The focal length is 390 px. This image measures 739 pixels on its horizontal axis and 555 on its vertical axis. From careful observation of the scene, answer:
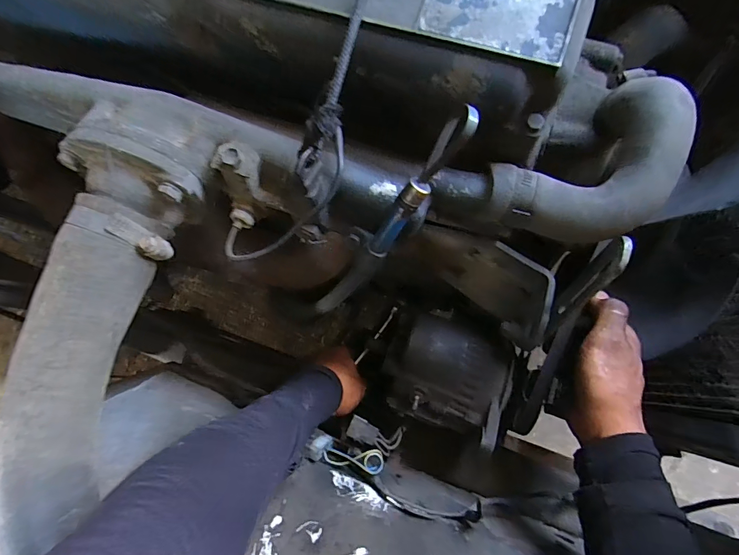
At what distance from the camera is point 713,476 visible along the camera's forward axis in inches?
39.28

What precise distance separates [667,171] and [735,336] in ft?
0.735

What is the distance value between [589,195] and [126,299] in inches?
12.17

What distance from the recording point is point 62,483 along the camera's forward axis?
239 mm

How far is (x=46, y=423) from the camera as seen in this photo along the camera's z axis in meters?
0.235

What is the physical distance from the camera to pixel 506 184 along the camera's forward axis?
25.4cm

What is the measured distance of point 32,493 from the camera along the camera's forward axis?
0.229 m

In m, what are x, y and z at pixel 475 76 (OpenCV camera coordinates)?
(0.061, -0.115, 0.225)

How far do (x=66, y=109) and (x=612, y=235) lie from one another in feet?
1.300

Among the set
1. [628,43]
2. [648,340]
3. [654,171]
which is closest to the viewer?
[654,171]

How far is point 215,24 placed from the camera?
259 mm

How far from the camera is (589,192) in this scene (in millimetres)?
253

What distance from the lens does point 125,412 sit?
0.357 metres

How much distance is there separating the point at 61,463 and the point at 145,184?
0.179 m

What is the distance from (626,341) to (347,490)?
272 millimetres

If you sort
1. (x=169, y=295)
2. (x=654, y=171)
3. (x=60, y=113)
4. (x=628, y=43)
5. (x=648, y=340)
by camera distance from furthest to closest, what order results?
1. (x=169, y=295)
2. (x=628, y=43)
3. (x=648, y=340)
4. (x=60, y=113)
5. (x=654, y=171)

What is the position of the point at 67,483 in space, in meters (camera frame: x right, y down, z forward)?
(-0.186, 0.127, 0.241)

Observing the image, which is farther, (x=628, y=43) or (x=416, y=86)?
(x=628, y=43)

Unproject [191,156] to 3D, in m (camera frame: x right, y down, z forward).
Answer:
(-0.115, -0.079, 0.255)

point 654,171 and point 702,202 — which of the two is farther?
point 702,202

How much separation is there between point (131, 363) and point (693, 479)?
1.349 meters

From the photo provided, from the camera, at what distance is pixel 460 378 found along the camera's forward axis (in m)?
0.394

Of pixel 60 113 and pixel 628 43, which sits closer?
pixel 60 113
